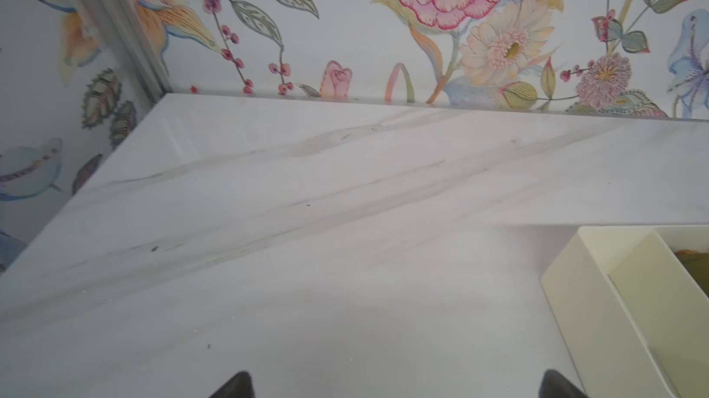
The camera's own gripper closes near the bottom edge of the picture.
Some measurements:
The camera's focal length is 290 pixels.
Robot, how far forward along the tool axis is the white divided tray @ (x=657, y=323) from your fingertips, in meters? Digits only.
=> 0.110
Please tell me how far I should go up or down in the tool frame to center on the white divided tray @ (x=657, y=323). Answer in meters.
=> down: 0.083
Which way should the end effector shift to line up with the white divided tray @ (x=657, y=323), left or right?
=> right
